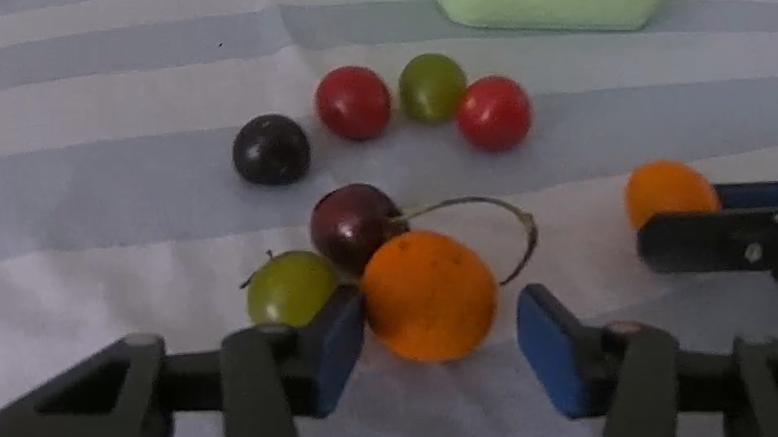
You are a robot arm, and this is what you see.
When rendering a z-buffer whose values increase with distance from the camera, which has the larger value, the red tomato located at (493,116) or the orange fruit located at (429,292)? the red tomato
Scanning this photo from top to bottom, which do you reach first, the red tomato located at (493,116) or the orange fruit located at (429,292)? the red tomato
